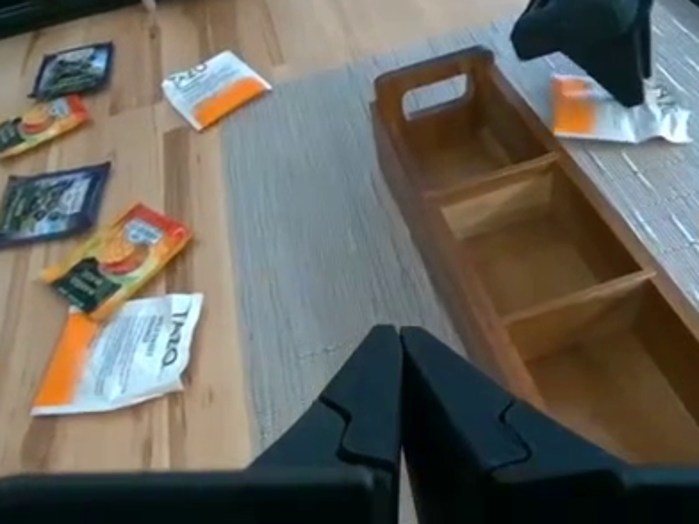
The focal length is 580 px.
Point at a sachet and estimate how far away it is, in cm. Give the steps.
Location: (623, 114)
Endpoints: (552, 105), (689, 116)
Size in the image = sqrt((689 - 552)^2 + (116 - 105)^2) = 137 px
Physical size: about 8.1 cm
Depth = focal length * physical size / size in the image = 580 * 8.1 / 137 = 34.3 cm
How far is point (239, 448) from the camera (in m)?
0.264
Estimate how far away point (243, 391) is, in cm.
28.2
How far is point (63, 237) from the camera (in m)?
0.369
